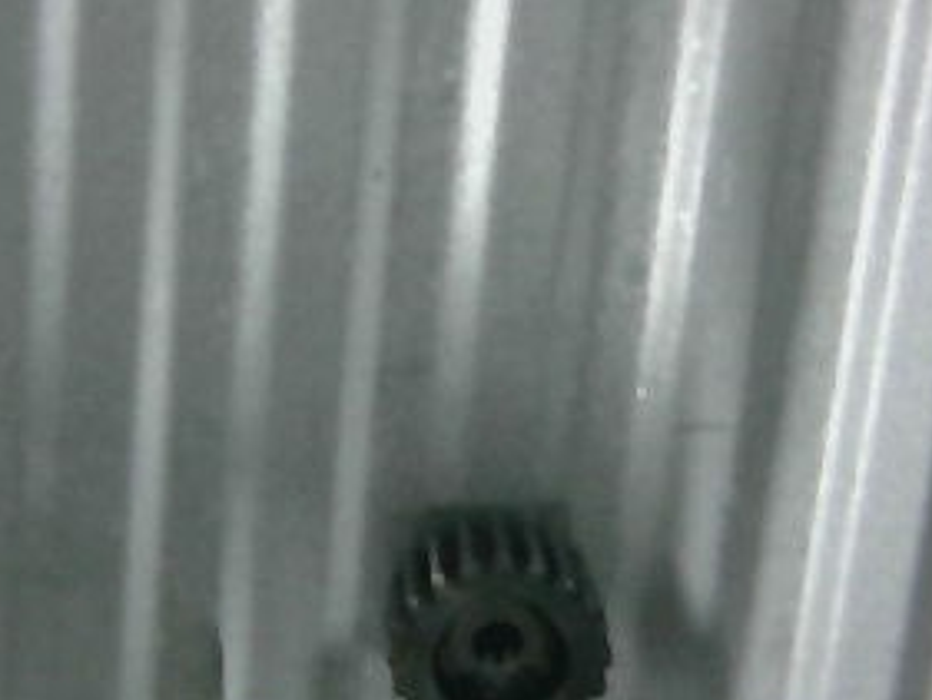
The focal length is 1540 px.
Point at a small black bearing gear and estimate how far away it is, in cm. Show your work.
Pixel: (499, 618)
Edge pixels: (389, 633), (605, 633)
Span in the image = 605 - 389 = 216 px
Real span ≈ 2.1 cm
Distance from the camera = focal length · real span / span in the image = 1540 · 2.1 / 216 = 15.0 cm
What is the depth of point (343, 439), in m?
0.152
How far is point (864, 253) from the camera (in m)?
0.148
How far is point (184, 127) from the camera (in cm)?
14.5
